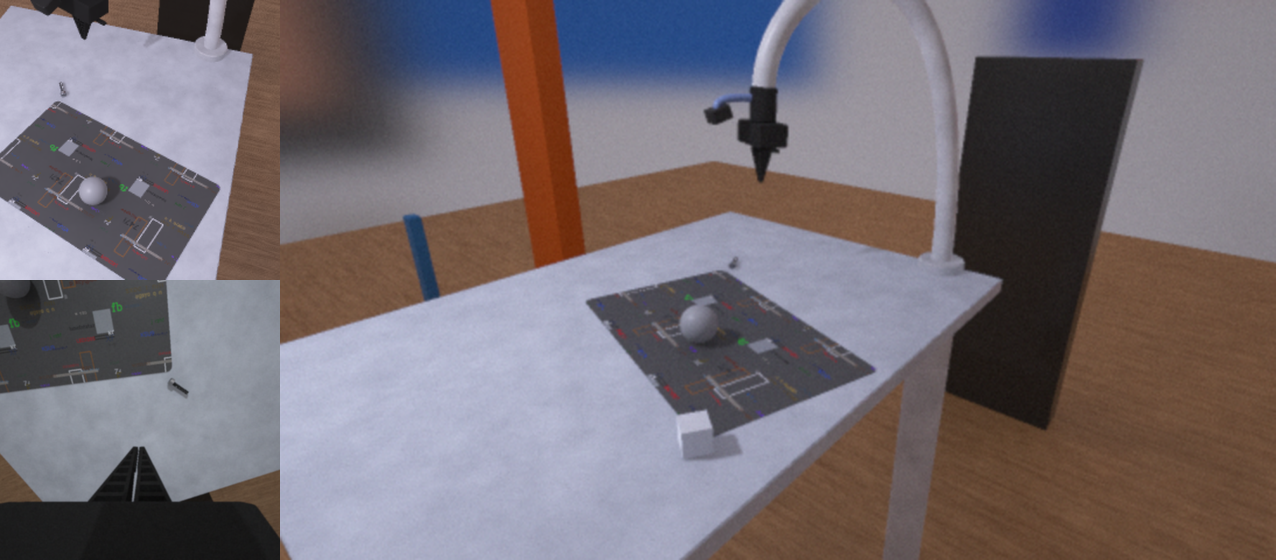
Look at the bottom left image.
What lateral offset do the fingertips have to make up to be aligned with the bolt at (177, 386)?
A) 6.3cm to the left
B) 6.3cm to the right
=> B)
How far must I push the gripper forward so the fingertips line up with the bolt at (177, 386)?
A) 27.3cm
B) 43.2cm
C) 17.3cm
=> C)
